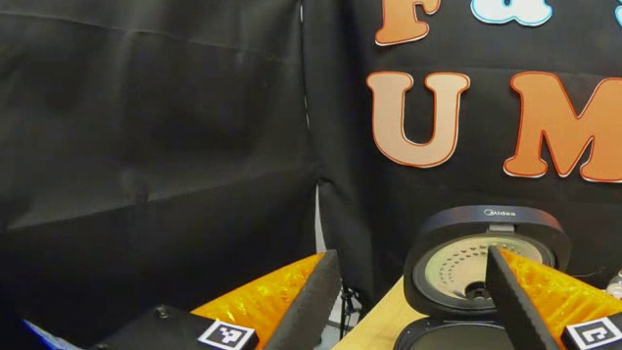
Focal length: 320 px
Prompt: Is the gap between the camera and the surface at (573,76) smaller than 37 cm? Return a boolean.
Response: False

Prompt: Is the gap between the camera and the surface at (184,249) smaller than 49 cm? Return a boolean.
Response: False

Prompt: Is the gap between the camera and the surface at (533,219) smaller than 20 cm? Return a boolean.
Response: False

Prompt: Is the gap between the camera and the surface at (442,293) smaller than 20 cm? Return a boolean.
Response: False

